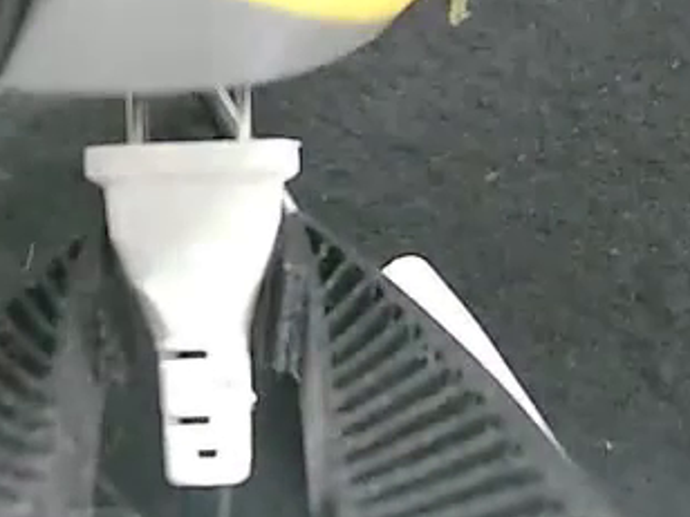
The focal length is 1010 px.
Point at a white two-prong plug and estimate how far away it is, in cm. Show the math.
Location: (189, 312)
Edges: (192, 142), (192, 486)
Span in pixels = 486 - 142 = 344 px
Physical span ≈ 4.1 cm
Distance = focal length · physical span / span in pixels = 1010 · 4.1 / 344 = 12.0 cm
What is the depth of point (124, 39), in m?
0.086
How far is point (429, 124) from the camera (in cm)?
20.8
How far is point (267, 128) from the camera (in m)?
0.200
